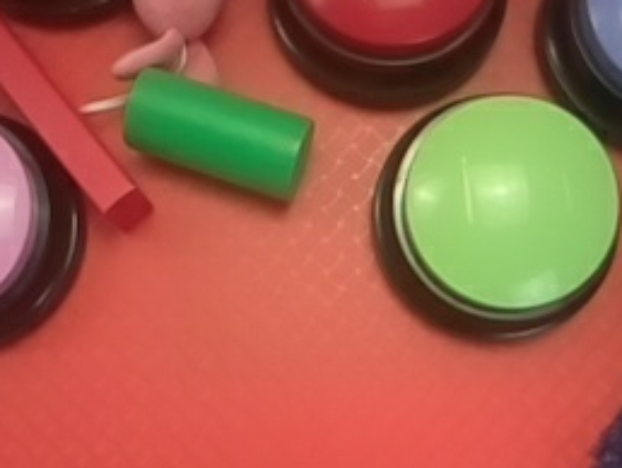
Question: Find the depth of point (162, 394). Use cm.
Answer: Roughly 28.2 cm.

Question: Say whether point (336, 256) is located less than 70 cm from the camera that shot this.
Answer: yes

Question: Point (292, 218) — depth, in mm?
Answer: The camera is 294 mm from point (292, 218).

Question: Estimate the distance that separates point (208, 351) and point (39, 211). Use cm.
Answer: Straight line: 7.4 cm.

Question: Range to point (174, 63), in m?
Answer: Point (174, 63) sits about 0.291 m away.

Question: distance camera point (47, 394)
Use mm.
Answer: It's roughly 284 mm from the lens.

